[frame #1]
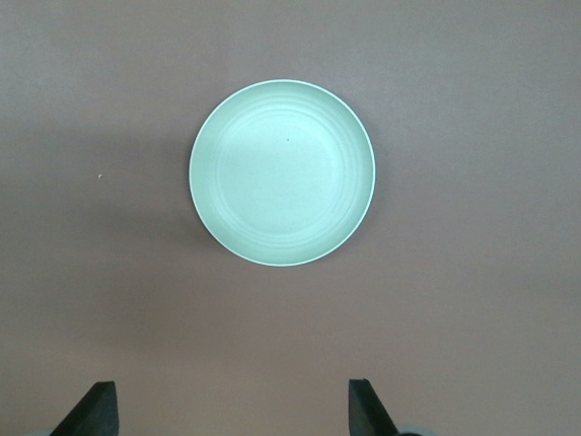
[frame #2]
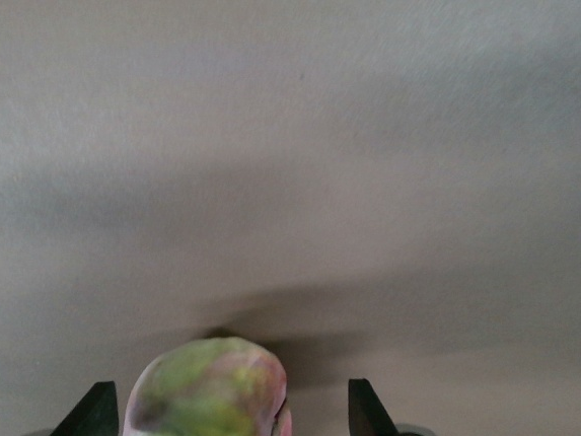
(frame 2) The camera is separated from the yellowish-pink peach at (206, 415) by 14.4 cm.
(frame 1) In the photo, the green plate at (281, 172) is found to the right of the gripper.
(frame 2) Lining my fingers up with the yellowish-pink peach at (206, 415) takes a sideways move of 0.9 cm to the left.
